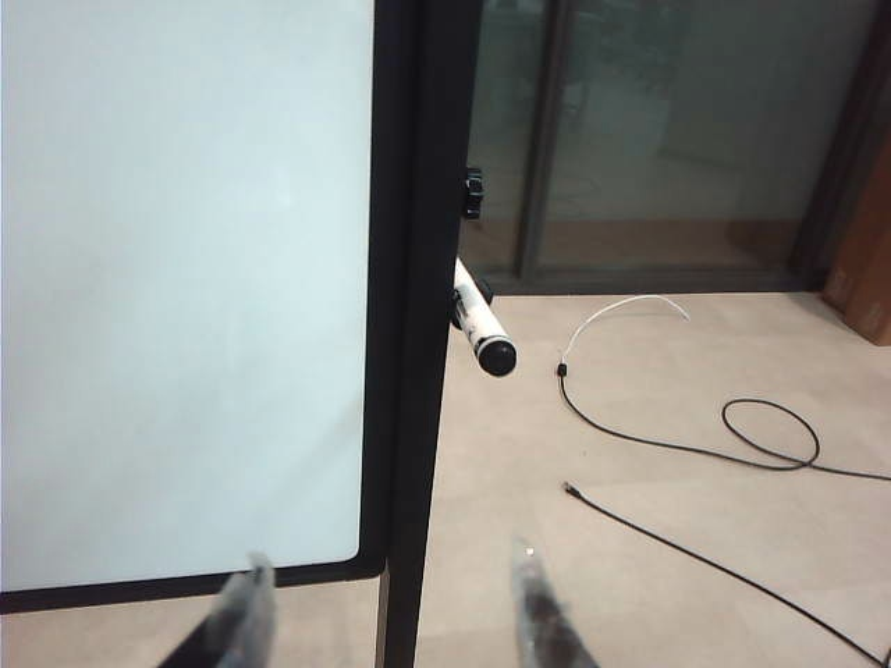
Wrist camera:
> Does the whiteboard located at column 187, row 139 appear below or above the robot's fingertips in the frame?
In the frame, the whiteboard located at column 187, row 139 is above the robot's fingertips.
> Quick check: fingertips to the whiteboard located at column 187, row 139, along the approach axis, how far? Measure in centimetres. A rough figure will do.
18 cm more.
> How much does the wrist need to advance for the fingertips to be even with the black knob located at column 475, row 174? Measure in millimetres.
Roughly 200 mm ahead of the tips.
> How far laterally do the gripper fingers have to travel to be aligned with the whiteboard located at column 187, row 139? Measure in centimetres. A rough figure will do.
9 cm to the left, approximately.
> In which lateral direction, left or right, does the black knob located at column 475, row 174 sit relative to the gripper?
From what I can see, right.
